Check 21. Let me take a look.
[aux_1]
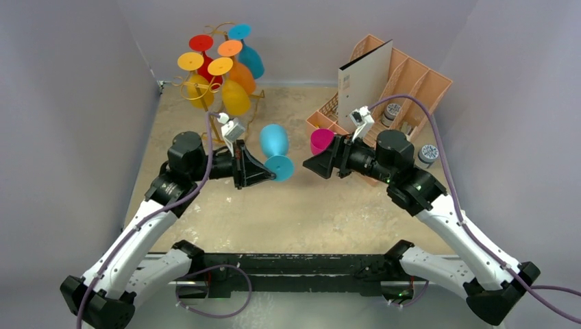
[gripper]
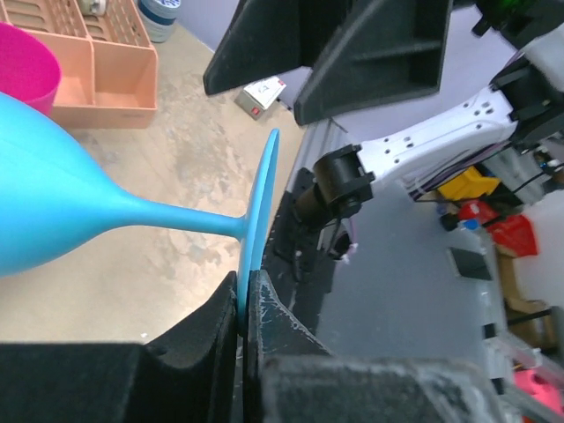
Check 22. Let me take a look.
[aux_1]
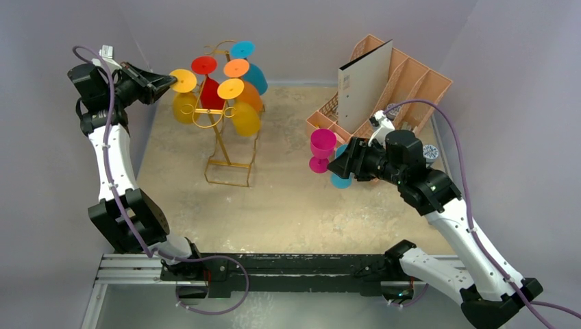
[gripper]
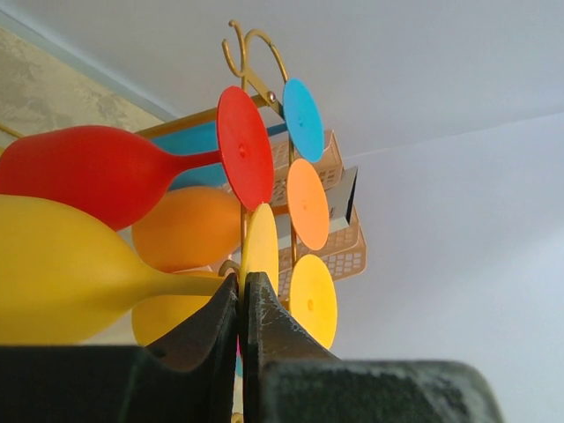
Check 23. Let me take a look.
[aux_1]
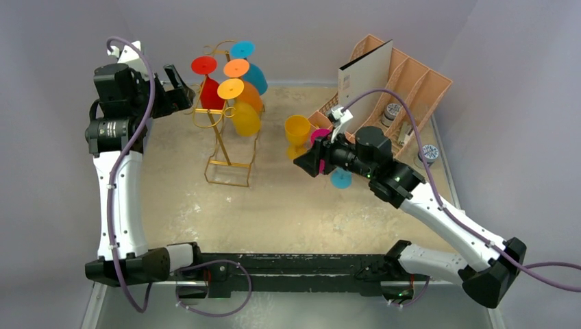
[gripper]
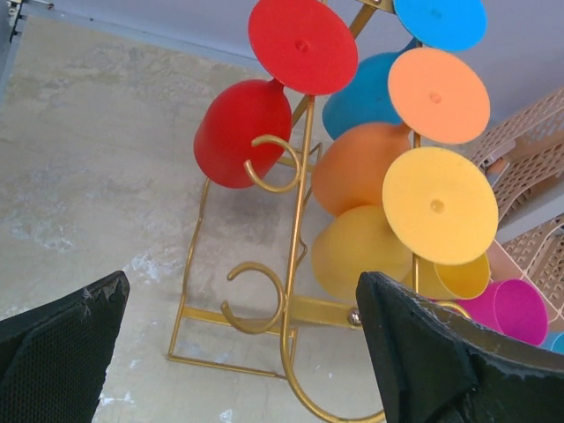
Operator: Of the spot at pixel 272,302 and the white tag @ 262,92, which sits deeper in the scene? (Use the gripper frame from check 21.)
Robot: The white tag @ 262,92
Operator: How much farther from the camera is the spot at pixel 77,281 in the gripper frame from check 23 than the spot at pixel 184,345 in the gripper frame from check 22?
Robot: 0.377 meters
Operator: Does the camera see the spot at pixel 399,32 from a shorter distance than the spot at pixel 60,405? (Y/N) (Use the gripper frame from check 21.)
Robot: N
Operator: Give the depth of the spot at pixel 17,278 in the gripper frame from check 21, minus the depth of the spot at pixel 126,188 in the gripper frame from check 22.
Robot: 0.118 meters
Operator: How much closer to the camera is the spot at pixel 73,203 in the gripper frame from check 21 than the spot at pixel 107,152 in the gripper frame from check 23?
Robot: 0.385 meters
